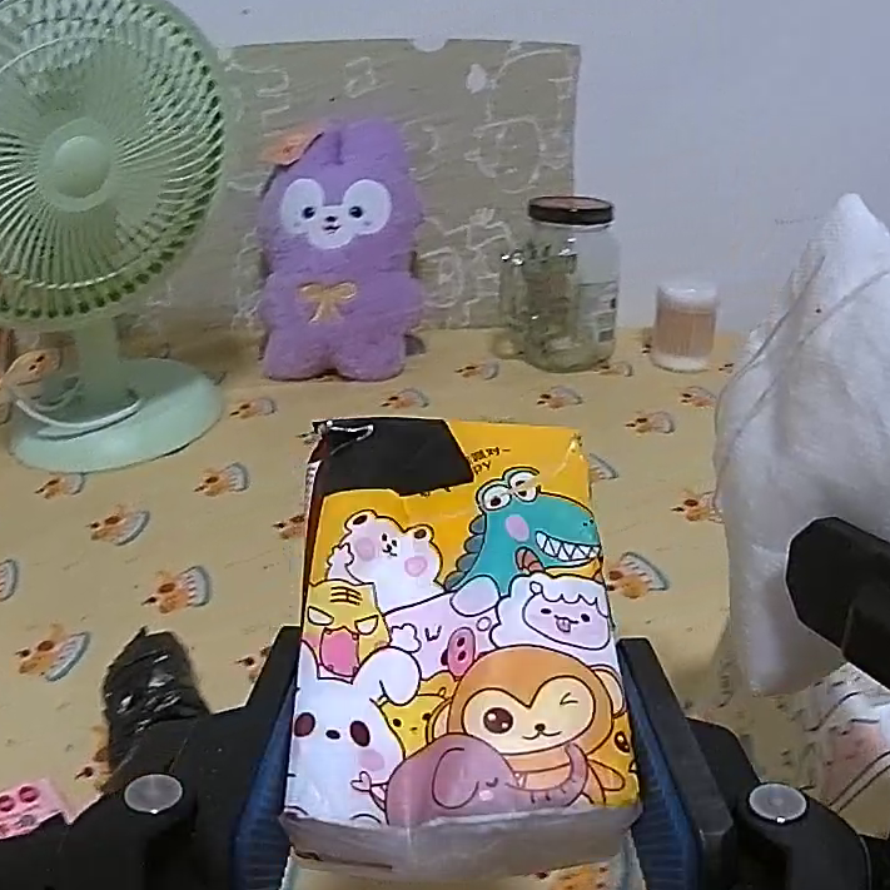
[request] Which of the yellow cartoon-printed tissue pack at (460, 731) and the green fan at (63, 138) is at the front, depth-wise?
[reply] yellow cartoon-printed tissue pack
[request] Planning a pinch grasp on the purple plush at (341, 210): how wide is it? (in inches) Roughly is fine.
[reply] 5
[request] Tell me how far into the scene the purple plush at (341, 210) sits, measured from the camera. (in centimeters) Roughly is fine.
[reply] 60
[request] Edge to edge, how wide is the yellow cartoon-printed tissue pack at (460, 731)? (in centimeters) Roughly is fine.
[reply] 4
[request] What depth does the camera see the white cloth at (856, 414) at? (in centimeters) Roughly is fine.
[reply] 12
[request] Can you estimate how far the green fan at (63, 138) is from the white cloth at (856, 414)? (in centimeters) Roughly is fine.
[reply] 41
